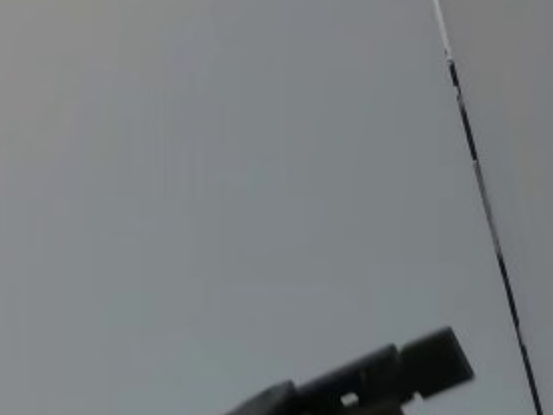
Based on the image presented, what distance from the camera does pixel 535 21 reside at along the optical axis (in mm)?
787

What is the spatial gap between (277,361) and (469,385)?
0.152 metres

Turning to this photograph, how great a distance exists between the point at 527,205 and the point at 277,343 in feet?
0.667

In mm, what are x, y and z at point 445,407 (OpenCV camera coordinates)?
(126, 150, 893)

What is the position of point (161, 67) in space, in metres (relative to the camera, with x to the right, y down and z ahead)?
(-0.076, -0.093, 0.835)

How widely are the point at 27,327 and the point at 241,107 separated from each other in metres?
0.207

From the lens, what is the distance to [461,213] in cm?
89.7

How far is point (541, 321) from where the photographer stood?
87.8cm

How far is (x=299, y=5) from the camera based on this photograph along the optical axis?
0.862 meters

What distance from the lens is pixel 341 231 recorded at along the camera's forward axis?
0.870m

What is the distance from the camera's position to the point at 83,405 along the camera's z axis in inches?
32.25

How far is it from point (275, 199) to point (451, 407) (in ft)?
0.681

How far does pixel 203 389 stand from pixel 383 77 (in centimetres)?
25.7

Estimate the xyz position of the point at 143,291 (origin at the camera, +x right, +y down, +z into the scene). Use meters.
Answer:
(-0.090, 0.057, 0.831)

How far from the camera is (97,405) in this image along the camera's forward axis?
82.2 centimetres

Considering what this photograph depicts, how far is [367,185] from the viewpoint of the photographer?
876 millimetres

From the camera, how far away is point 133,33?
32.69 inches

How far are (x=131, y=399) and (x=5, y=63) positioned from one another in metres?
0.234
